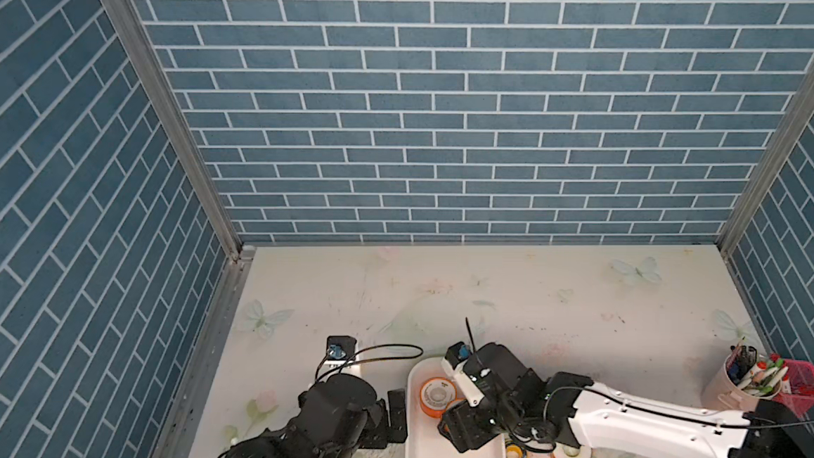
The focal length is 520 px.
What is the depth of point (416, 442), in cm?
91.9
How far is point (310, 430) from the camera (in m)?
0.527
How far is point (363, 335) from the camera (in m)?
1.075
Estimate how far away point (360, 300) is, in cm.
113.3
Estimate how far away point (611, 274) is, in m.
1.195
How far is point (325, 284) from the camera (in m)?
1.155
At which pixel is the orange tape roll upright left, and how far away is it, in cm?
(434, 404), 94.1 cm
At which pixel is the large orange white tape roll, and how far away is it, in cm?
(569, 456), 88.9 cm
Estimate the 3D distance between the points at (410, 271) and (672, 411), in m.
0.754
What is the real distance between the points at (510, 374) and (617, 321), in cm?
52.9
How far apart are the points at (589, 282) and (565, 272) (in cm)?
5.8
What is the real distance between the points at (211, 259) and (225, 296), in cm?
9.5
